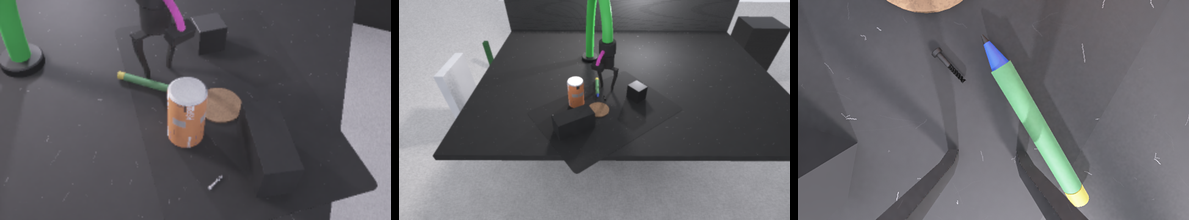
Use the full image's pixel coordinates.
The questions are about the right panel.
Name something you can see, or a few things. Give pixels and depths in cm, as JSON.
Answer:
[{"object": "bolt", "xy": [947, 64], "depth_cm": 13.4}, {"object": "marker", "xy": [1035, 124], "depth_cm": 13.4}]

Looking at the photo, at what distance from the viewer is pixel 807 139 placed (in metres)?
0.139

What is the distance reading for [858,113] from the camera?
0.149 meters

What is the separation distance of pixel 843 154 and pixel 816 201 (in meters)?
0.032

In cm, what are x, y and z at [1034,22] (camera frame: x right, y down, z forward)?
(2.8, -6.0, 13.2)

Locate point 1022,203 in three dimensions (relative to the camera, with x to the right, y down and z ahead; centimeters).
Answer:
(2.6, 8.3, 16.9)

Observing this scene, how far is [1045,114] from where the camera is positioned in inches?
5.84

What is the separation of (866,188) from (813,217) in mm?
38

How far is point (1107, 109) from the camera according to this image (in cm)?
14.8

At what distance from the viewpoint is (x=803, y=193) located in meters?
0.115

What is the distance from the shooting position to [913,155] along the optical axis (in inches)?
6.23

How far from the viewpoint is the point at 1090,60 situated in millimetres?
138

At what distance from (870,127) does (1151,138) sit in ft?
0.734

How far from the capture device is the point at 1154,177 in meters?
0.163
